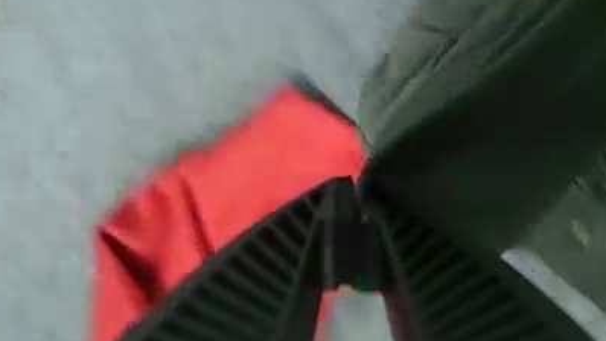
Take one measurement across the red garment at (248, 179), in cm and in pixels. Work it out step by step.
Actual span ≈ 14.5 cm
Opposite edges: (91, 291), (341, 114)
Apparent span = sqrt((341 - 91)^2 + (291 - 114)^2) = 306 px
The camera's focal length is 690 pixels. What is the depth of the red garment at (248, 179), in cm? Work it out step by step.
Depth = focal length * actual span / apparent span = 690 * 14.5 / 306 = 32.7 cm
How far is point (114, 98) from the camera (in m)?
0.377
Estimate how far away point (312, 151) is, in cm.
30.2
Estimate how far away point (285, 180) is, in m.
0.304
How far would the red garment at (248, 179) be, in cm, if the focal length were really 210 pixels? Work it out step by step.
Depth = focal length * actual span / apparent span = 210 * 14.5 / 306 = 10.0 cm
